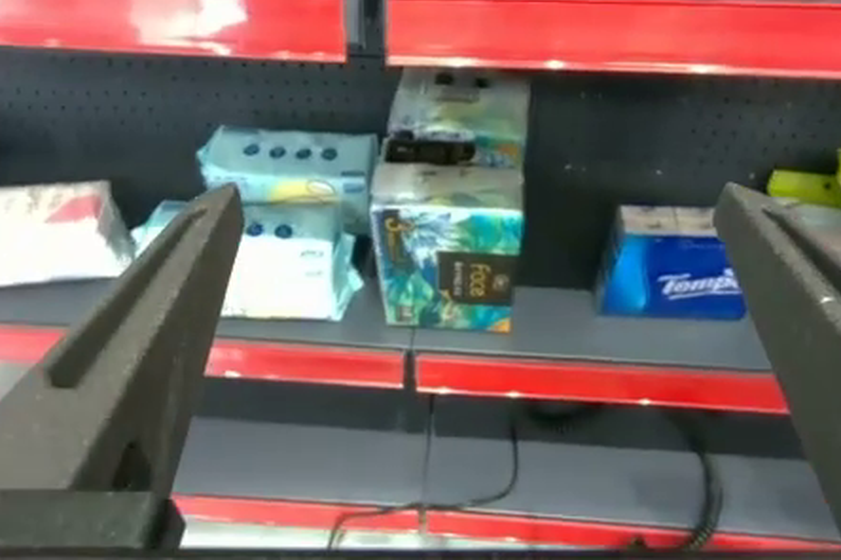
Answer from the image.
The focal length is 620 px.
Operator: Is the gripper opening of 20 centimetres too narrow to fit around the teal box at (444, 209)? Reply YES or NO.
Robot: NO
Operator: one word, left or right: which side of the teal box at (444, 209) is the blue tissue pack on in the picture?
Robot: Right
